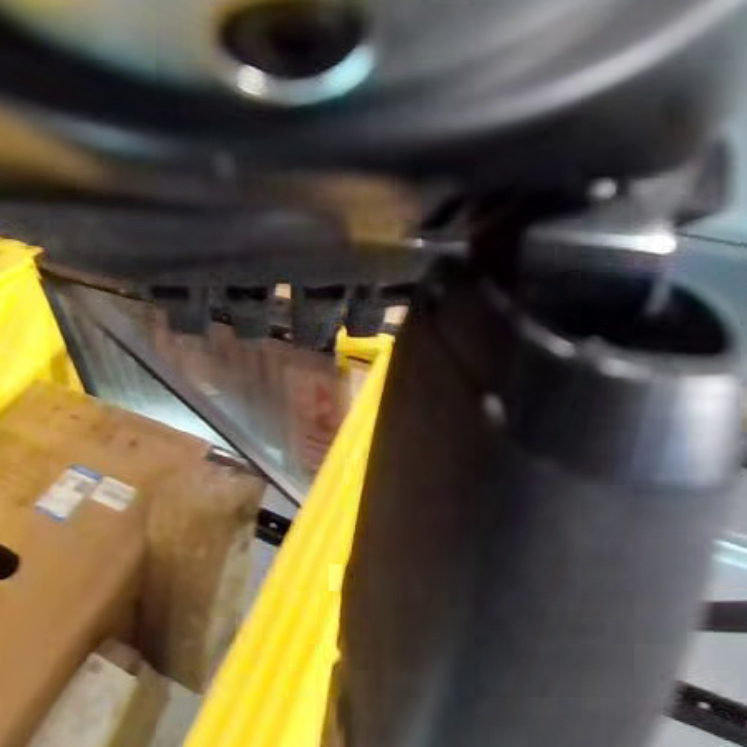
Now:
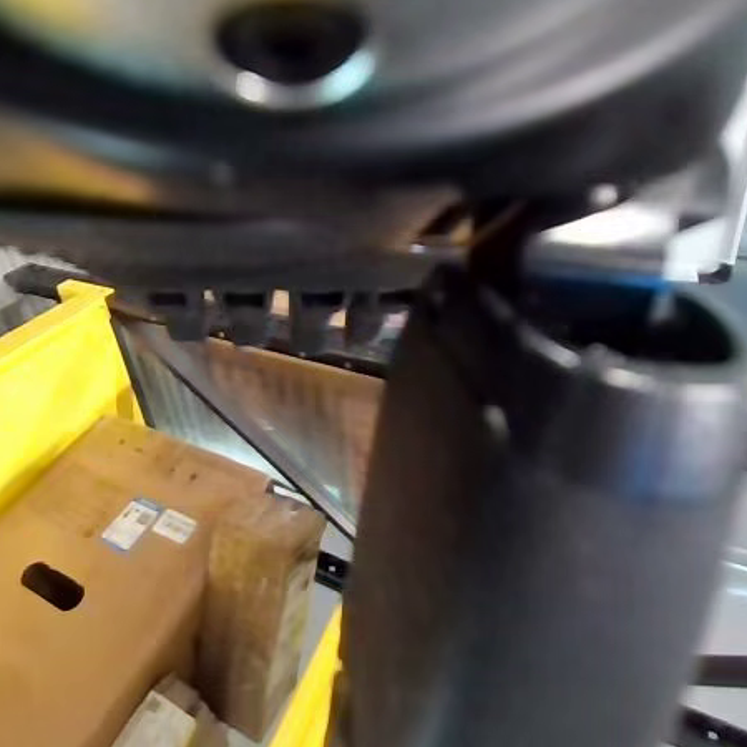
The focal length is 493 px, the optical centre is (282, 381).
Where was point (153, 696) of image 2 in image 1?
[94, 658]
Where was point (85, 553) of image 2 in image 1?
[19, 522]
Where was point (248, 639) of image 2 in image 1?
[187, 600]
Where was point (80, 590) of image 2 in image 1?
[15, 558]
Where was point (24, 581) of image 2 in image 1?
out of view
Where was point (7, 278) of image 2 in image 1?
out of view
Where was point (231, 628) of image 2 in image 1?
[171, 590]
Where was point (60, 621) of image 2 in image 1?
out of view
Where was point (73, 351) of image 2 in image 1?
[1, 312]
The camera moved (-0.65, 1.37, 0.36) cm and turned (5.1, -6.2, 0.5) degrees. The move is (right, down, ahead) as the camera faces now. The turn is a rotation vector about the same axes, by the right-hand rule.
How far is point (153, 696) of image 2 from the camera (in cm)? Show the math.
In image 1: (94, 658)
Lens distortion: small
With the camera's turn undone = (94, 658) rotated by (-5.1, 6.2, -0.5) degrees = (147, 709)
Shift in y = 709 - 696 = 13 px
Pixels from centre = 709 - 381 = 328 px
Depth = (focal length * move down - pixels from centre * move ahead) / shift = (493 * 1.37 - 328 * 0.36) / 13 = (675.41 - 118.08) / 13 = 557.33 / 13 = 42.9 cm
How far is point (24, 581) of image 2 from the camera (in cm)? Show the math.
In image 1: out of view, so can't triangulate
Estimated depth ~ 52.2 cm
